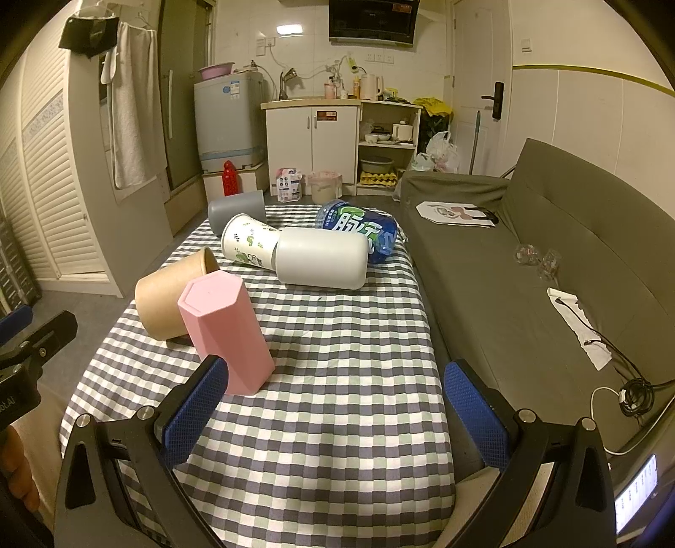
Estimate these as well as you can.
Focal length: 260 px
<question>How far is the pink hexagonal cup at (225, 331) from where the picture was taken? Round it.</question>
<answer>about 17 cm</answer>
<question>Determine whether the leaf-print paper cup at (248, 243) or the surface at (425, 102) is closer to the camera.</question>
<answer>the leaf-print paper cup at (248, 243)</answer>
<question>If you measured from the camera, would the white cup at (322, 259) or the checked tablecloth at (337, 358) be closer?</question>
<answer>the checked tablecloth</answer>
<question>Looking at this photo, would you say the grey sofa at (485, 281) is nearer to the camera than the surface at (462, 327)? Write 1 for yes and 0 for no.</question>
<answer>0</answer>
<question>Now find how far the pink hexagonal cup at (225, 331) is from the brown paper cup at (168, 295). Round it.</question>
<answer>about 9 cm</answer>
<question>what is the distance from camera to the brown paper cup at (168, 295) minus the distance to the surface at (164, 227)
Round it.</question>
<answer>about -116 cm</answer>
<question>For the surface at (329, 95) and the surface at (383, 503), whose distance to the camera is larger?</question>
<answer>the surface at (329, 95)</answer>
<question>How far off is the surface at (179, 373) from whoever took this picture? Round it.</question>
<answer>about 21 cm</answer>
